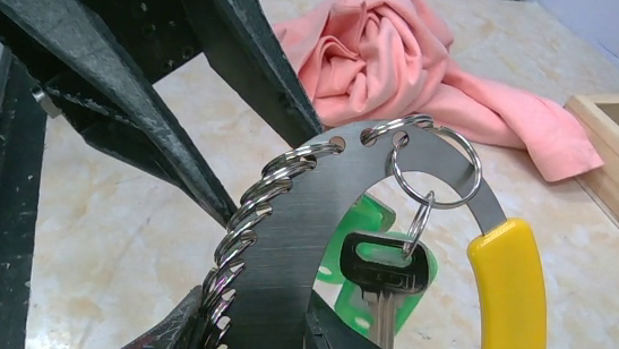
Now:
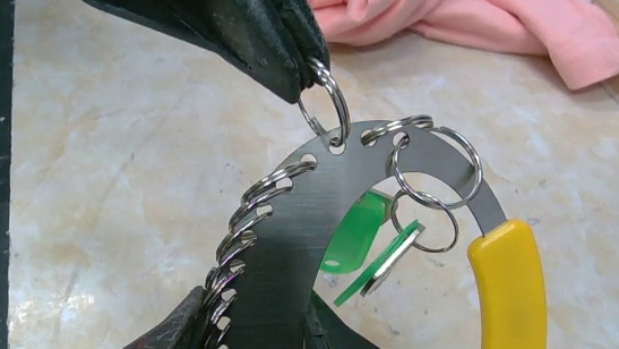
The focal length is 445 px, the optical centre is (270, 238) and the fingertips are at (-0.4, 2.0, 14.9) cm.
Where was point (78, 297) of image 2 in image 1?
out of view
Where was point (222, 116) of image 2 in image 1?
[232, 187]
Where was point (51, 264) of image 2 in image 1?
[67, 316]
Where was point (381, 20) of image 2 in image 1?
[379, 112]
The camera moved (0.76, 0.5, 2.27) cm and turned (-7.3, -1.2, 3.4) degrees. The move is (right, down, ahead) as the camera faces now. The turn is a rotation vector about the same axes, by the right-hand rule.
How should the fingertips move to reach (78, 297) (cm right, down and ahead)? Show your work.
In image 1: out of view, so can't triangulate
Depth ≈ 22.2 cm
Right of the camera = (x − centre x) × depth ÷ focal length = (78 − 270) × 22.2 ÷ 445 = -9.6 cm
Down from the camera = (y − centre y) × depth ÷ focal length = (297 − 238) × 22.2 ÷ 445 = 2.9 cm
Offset = (right, down, depth) − fingertips = (-9.6, 2.9, 22.2) − (-0.4, 2.0, 14.9) = (-9.2, 0.9, 7.3) cm
Between the fingers? no
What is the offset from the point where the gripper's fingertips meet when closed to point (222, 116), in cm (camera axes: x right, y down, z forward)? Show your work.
In image 1: (232, 187)
Lens distortion: small
With the camera's turn undone = (232, 187) rotated by (7.3, 1.2, -3.4) degrees = (236, 131)
Disparity in y = 131 − 116 = 15 px
Pixels from centre = 131 − 238 = -107 px
Depth = (focal length × move down − pixels from centre × move ahead) ÷ disparity = (445 × 0.5 − (-107) × 2.27) ÷ 15 = (222.5 − (-242.89)) ÷ 15 = 465.39 ÷ 15 = 31.0 cm
Right of the camera = (x − centre x) × depth ÷ focal length = (222 − 270) × 31.0 ÷ 445 = -3.3 cm
Down from the camera = (y − centre y) × depth ÷ focal length = (116 − 238) × 31.0 ÷ 445 = -8.5 cm
Offset = (right, down, depth) − fingertips = (-3.3, -8.5, 31.0) − (-0.4, 2.0, 14.9) = (-2.9, -10.5, 16.1) cm
Between the fingers? no
